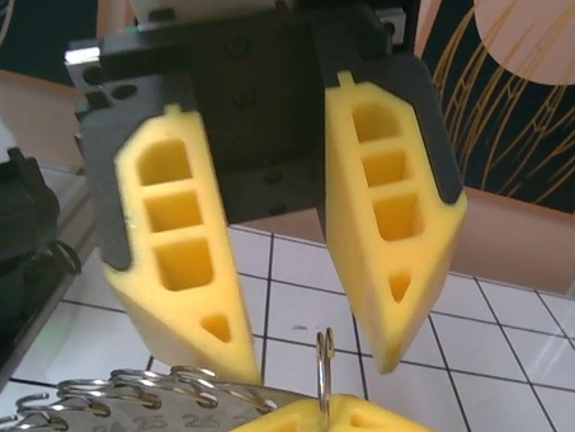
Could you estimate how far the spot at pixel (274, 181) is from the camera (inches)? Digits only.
6.4
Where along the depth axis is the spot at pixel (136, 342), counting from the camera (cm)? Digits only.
45.6
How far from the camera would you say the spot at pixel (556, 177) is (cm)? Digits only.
70.4
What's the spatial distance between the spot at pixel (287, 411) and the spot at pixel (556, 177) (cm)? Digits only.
73.9
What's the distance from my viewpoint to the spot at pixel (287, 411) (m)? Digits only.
0.082
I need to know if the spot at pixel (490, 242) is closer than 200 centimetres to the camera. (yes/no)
yes
